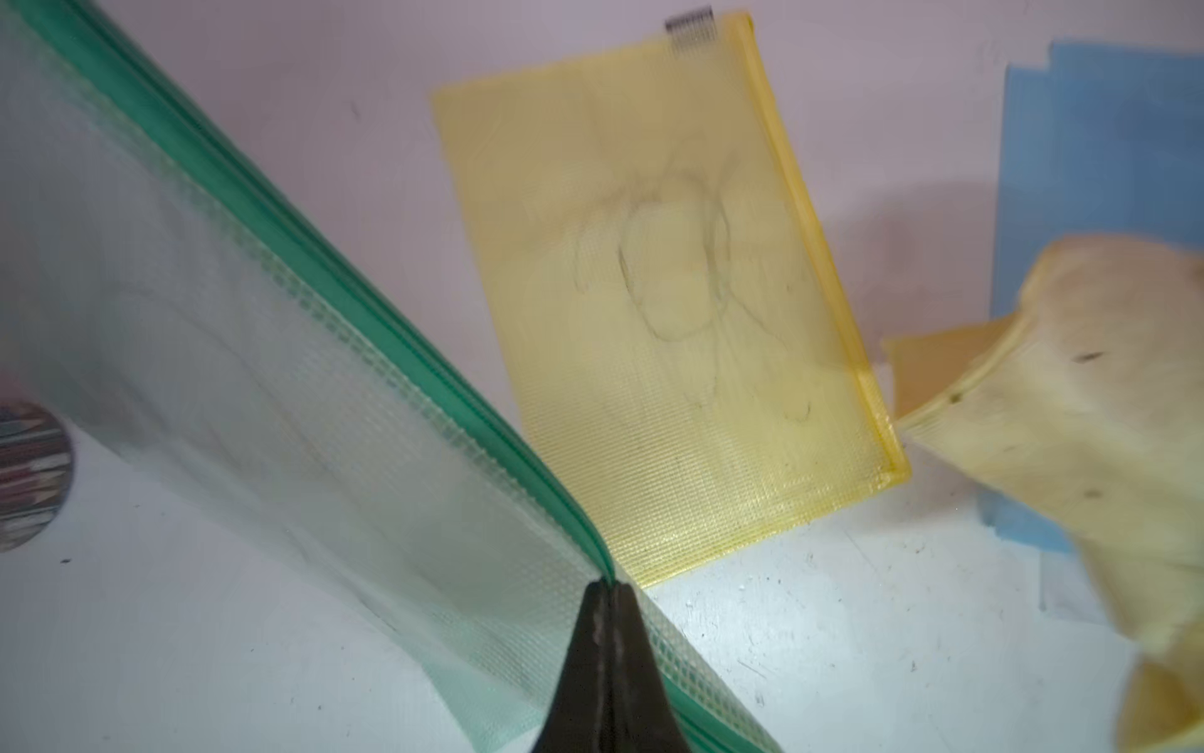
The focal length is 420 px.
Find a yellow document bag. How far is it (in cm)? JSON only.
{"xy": [676, 325], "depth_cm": 29.6}
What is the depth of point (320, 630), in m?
0.255
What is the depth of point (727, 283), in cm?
30.3
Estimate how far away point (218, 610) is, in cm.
25.2
